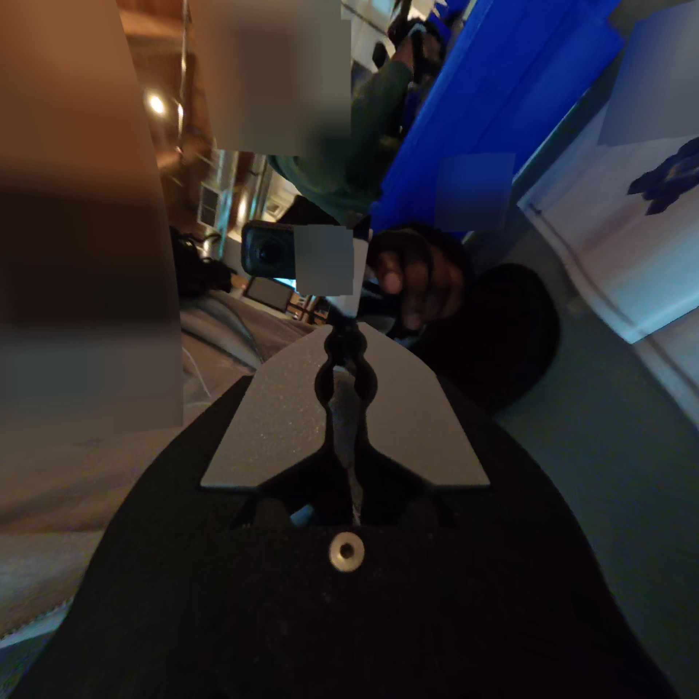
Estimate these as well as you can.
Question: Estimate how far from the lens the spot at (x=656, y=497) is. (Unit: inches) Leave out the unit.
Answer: 4.4

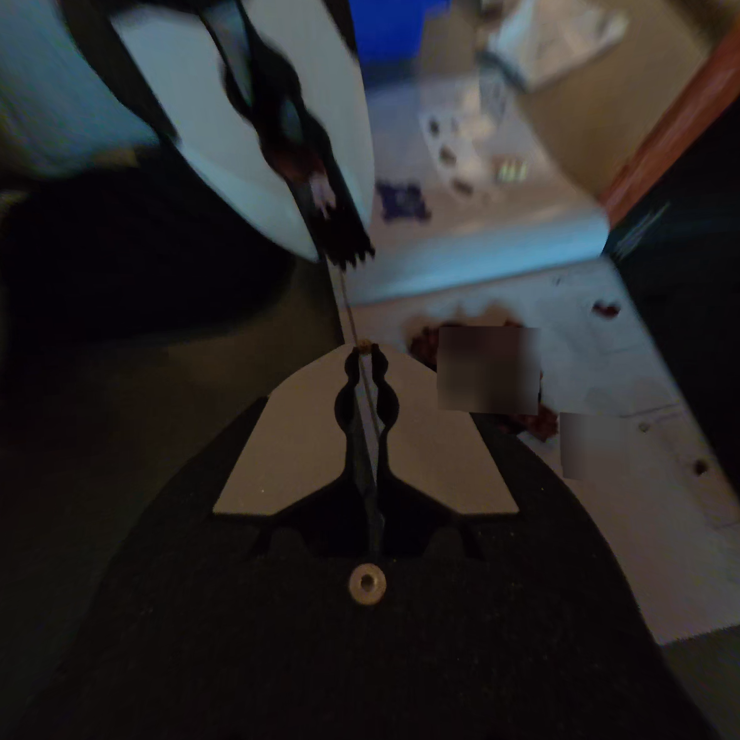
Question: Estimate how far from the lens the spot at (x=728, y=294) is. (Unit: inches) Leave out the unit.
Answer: 5.5

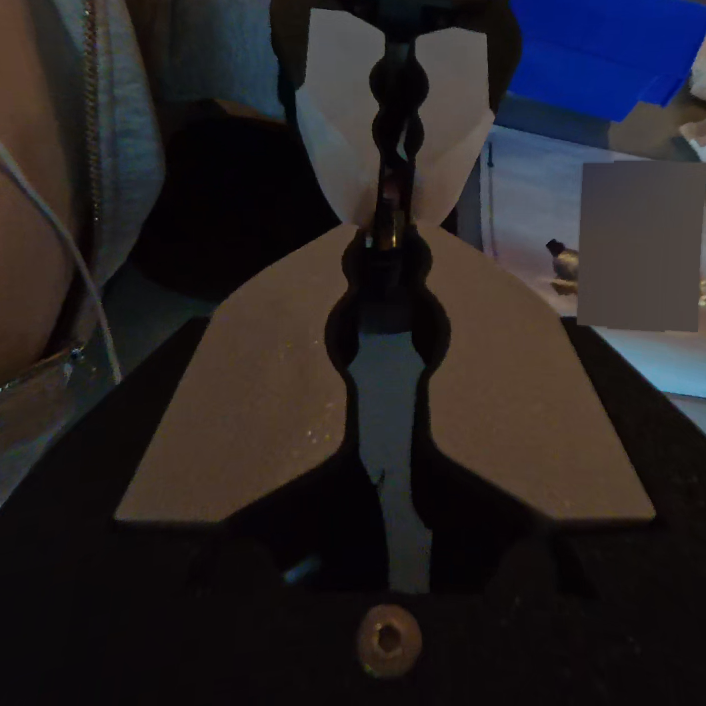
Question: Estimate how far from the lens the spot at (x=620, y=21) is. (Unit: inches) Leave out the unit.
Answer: 12.0

